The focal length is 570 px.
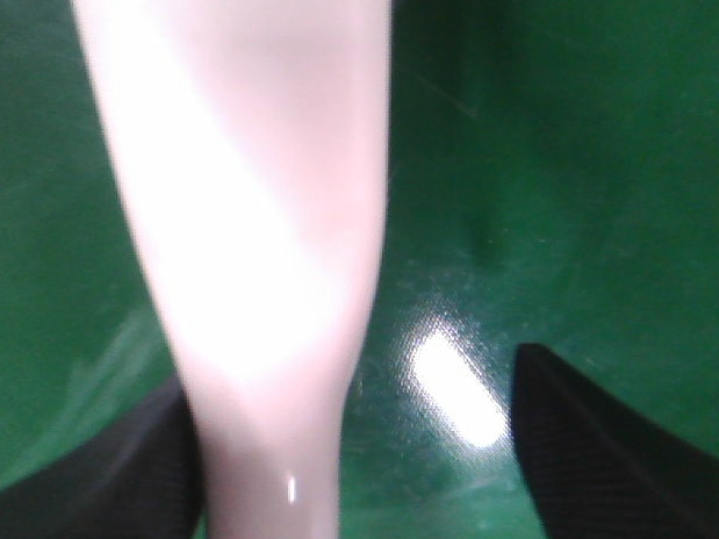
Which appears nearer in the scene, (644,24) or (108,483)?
(108,483)

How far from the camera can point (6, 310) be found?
163mm

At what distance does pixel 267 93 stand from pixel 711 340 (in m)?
0.147

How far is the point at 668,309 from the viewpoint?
0.159 metres

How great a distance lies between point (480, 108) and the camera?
133 mm

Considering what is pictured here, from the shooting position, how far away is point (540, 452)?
10.5 centimetres

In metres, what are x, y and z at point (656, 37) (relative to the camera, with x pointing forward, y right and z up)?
(0.125, 0.066, 0.051)

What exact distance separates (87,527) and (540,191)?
119mm

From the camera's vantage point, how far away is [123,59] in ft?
0.267

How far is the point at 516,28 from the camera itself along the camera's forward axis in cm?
12.5

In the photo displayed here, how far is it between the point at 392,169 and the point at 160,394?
7.5 cm

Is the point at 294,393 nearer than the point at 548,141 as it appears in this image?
Yes

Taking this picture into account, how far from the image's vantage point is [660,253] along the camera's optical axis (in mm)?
151

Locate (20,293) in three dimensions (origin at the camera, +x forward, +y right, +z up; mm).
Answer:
(161, -93, -6)

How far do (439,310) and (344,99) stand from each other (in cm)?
8.4

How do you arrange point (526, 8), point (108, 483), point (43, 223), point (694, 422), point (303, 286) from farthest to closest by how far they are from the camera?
point (694, 422) → point (43, 223) → point (526, 8) → point (303, 286) → point (108, 483)

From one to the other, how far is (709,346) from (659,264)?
3.3 cm

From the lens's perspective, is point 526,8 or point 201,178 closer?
point 201,178

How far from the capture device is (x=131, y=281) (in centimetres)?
15.8

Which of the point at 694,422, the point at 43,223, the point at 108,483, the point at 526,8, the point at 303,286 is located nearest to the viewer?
the point at 108,483

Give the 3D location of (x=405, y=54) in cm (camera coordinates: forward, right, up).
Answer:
(12.8, 1.1, 4.9)

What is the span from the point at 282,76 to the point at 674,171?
10.6cm

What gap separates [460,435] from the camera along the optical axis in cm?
18.2
